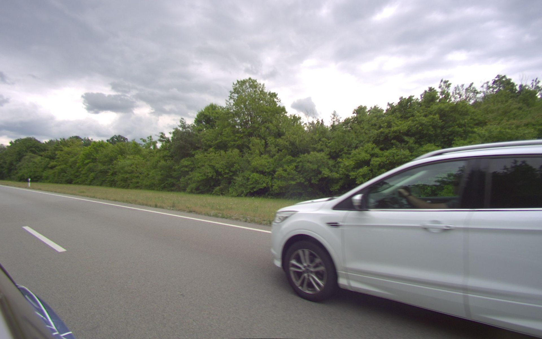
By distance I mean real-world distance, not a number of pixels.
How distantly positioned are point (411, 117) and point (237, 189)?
1418 cm

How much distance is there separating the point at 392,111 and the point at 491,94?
23.5 feet

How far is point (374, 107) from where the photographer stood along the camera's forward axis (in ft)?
73.1

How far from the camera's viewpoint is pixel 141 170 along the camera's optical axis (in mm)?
40511

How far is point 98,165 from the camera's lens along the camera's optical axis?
177 ft

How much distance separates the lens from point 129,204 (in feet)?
45.1

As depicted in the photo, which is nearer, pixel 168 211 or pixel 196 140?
pixel 168 211

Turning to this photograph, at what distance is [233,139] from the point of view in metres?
28.7

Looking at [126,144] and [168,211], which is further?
[126,144]

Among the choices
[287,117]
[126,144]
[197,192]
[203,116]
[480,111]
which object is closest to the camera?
[480,111]

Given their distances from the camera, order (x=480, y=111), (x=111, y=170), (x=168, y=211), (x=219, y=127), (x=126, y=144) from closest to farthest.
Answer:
(x=168, y=211)
(x=480, y=111)
(x=219, y=127)
(x=111, y=170)
(x=126, y=144)

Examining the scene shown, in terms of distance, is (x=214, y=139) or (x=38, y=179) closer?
(x=214, y=139)

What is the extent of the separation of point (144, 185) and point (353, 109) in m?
27.0

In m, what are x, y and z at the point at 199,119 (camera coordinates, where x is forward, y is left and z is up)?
(36.58, 8.72, 6.19)

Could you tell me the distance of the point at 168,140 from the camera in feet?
128

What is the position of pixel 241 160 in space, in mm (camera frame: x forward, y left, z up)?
(26171, 2329, 780)

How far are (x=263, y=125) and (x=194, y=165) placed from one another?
862cm

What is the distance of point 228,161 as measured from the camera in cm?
2587

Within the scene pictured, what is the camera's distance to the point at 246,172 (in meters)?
24.5

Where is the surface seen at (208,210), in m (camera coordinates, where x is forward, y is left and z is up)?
(10.93, 2.27, -1.56)

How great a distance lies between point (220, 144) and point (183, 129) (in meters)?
4.59

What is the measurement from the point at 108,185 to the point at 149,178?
15277 mm

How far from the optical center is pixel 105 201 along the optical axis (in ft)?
51.5
